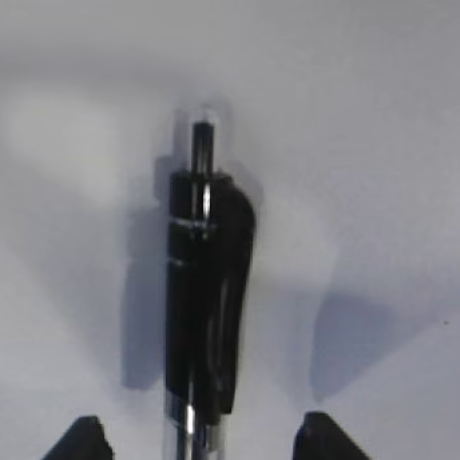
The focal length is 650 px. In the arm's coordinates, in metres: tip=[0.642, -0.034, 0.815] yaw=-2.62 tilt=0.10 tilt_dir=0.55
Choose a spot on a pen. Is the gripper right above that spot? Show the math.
Pen: at (202, 308)
Going straight down, the gripper lands at: (198, 409)
Offset right in the picture ~ 0.000 m
Offset up in the picture ~ 0.021 m
Picture right, in the arm's axes = (cos(yaw), sin(yaw)) = (cos(-2.62), sin(-2.62)) = (-0.867, -0.498)
Picture up, in the arm's axes = (-sin(yaw), cos(yaw)) = (0.498, -0.867)
Move = offset right * picture right + offset up * picture up = 0.000 * (-0.867, -0.498) + 0.021 * (0.498, -0.867) = (0.010, -0.018) m
New position = tip + move = (0.642, -0.034) + (0.010, -0.018) = (0.652, -0.052) m
Distance to move = sqrt(0.010**2 + (-0.018)**2) = 0.021 m
Lined up (within 0.02 m)? 0.021 >= 0.02, so no
